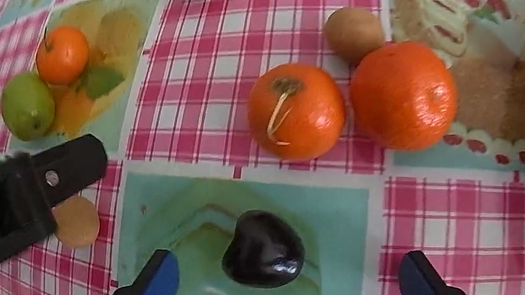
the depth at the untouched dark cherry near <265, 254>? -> About 110 millimetres.
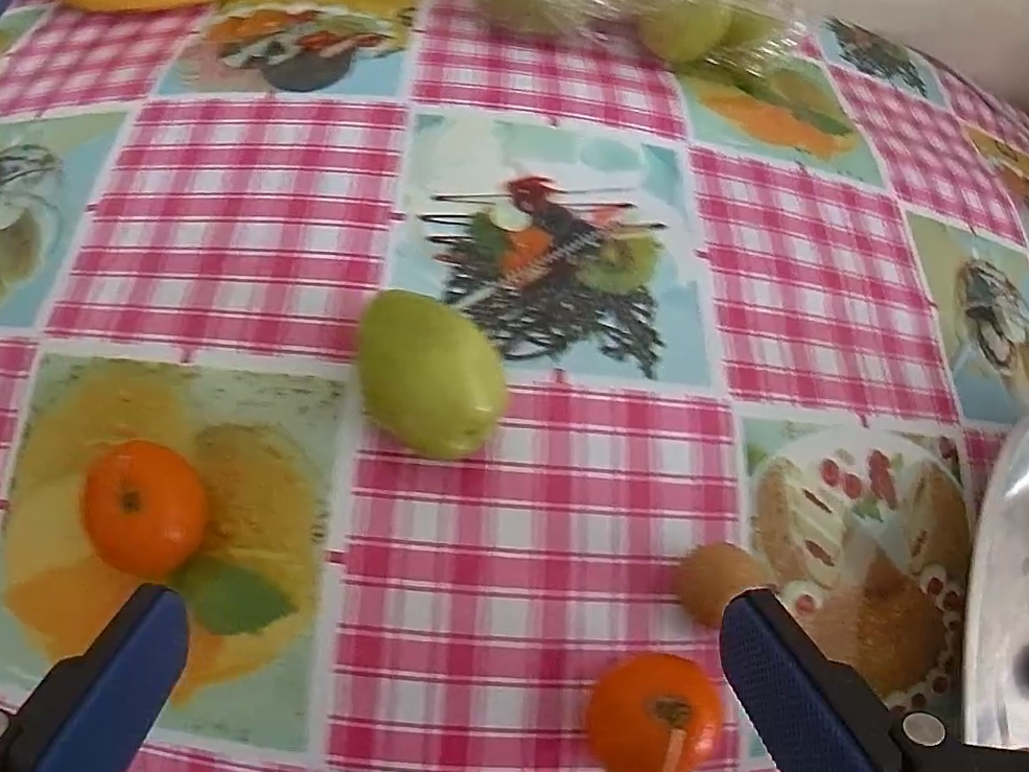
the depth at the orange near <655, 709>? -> About 138 millimetres.
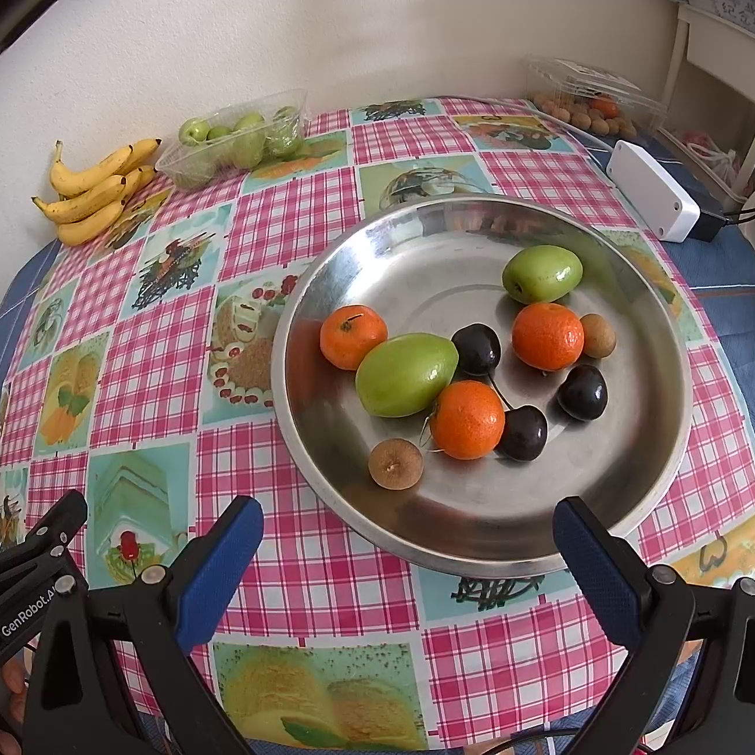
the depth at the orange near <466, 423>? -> About 155 millimetres.
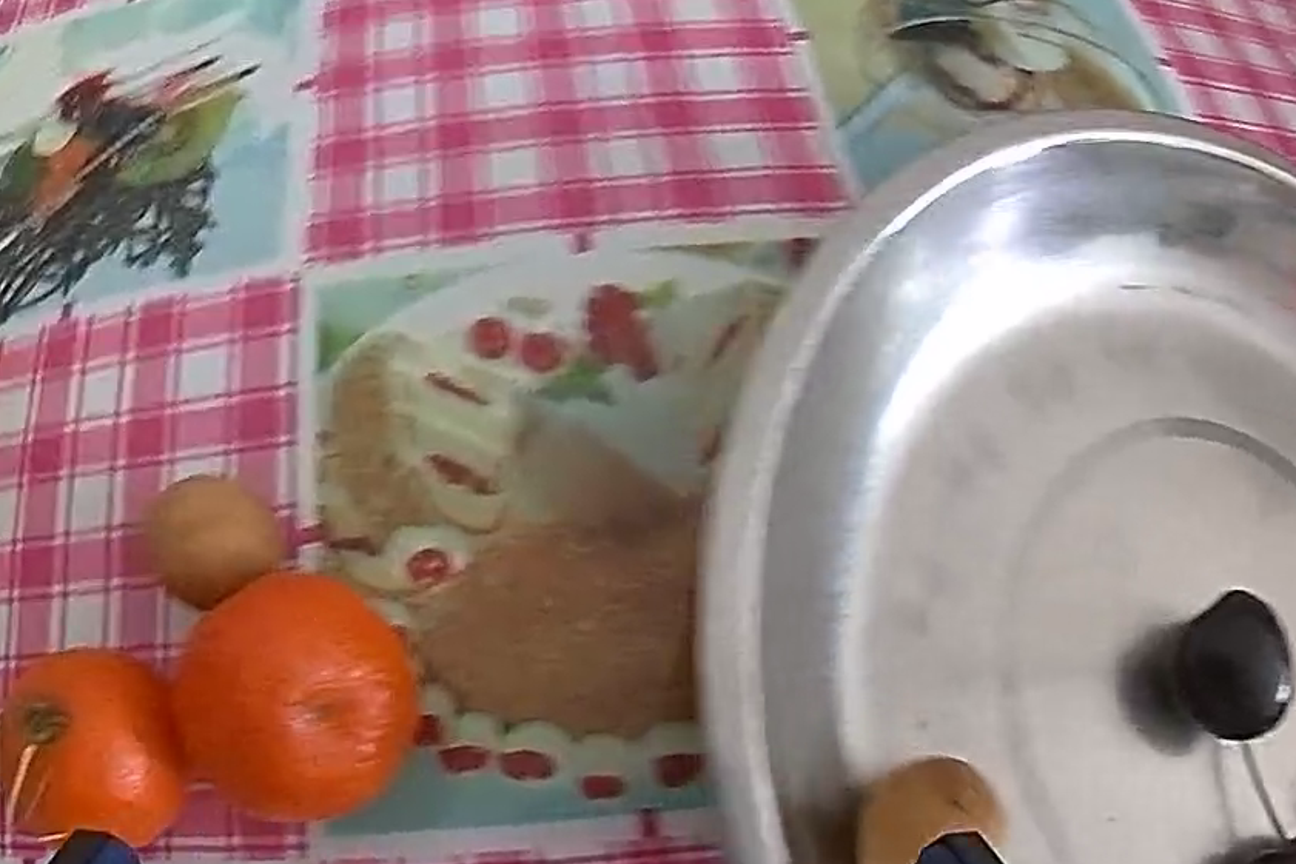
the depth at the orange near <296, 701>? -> About 138 millimetres.
